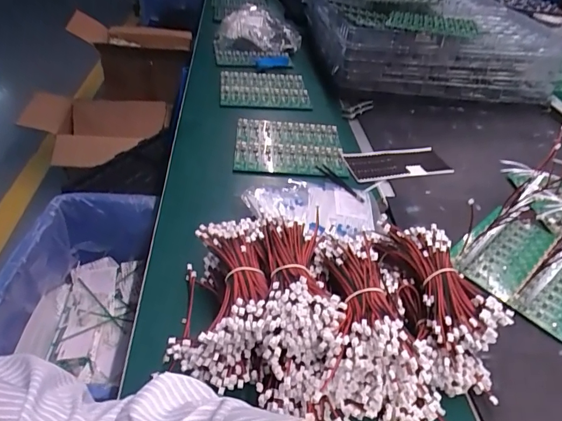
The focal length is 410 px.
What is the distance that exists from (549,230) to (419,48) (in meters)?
0.451

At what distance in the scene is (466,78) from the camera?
3.079 feet

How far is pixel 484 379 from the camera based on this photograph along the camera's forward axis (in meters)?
0.421

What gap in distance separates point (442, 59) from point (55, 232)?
864mm

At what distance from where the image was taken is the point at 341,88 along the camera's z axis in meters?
0.943

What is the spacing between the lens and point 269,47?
103.2cm

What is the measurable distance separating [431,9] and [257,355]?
99.3 centimetres

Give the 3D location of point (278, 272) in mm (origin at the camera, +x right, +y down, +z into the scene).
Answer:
(-3, 64, 423)

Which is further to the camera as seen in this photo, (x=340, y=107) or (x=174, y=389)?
(x=340, y=107)

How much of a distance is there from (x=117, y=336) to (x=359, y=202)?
1.630 ft

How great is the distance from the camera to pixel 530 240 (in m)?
0.616

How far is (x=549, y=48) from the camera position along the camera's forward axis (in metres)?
0.898

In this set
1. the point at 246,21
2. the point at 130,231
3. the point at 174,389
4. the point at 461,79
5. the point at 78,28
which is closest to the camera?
the point at 174,389

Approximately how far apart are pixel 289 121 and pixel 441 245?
452 millimetres

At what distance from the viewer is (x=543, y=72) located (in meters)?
0.942

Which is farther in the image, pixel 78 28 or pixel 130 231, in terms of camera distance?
pixel 78 28

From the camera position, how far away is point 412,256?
0.477 metres

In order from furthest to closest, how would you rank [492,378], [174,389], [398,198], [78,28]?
[78,28]
[398,198]
[492,378]
[174,389]

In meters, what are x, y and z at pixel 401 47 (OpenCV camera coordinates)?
(0.240, -0.325, 0.816)

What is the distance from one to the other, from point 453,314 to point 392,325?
0.078 meters

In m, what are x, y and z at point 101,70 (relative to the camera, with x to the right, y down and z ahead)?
(-0.714, -0.560, 1.680)

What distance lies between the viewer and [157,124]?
1.708 metres

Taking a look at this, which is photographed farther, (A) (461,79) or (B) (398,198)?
(A) (461,79)
